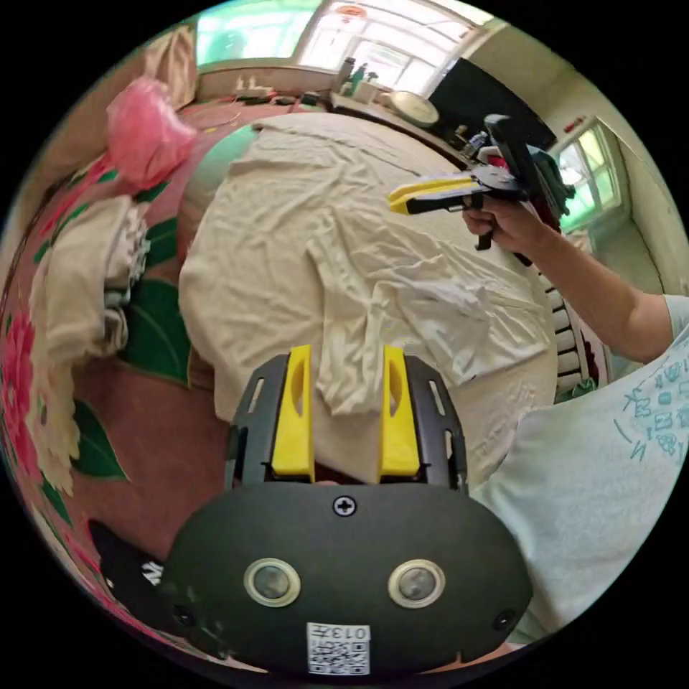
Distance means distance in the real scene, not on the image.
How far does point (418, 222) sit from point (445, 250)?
87 millimetres

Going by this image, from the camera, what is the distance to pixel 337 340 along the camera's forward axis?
246 millimetres

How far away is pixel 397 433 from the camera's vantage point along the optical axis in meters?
0.073

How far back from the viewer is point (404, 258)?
31.9 cm

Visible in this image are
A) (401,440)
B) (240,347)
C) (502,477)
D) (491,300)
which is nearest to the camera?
(401,440)

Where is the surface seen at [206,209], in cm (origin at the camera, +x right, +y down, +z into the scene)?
(-21.8, -21.8, 22.1)

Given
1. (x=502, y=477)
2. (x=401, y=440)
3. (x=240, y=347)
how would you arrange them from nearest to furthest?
(x=401, y=440)
(x=240, y=347)
(x=502, y=477)

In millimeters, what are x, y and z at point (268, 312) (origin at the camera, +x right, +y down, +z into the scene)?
(-92, -44, 223)

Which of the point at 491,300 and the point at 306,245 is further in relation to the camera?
the point at 491,300

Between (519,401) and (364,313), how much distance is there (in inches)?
17.92

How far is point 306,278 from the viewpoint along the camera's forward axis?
0.252 m

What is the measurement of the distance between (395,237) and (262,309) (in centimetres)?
24.7

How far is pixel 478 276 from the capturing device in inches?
16.35

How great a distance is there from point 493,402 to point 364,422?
0.942 feet

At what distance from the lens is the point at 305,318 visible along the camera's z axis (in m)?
0.238

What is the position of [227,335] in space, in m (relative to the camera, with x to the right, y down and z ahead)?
(-0.132, -0.017, 0.201)

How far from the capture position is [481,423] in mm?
308

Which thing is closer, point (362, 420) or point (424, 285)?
point (362, 420)

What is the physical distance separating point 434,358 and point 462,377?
57 millimetres

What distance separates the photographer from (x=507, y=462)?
12.24 inches

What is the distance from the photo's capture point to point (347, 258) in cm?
28.4

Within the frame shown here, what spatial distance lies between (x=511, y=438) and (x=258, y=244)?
0.607m
